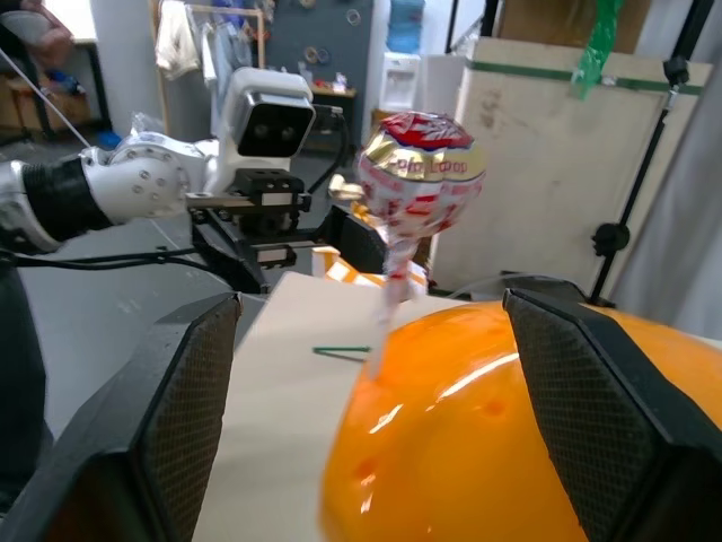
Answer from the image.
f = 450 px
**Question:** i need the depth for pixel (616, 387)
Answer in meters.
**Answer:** The depth is 0.064 meters.

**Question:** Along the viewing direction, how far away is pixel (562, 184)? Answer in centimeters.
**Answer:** Looks like 91.3 centimeters.

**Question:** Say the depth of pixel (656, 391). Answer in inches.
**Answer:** Roughly 2.5 inches from the viewpoint.

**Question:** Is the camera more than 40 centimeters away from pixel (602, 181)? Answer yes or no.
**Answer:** yes

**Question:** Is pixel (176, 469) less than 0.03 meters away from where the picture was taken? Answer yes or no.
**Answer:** no

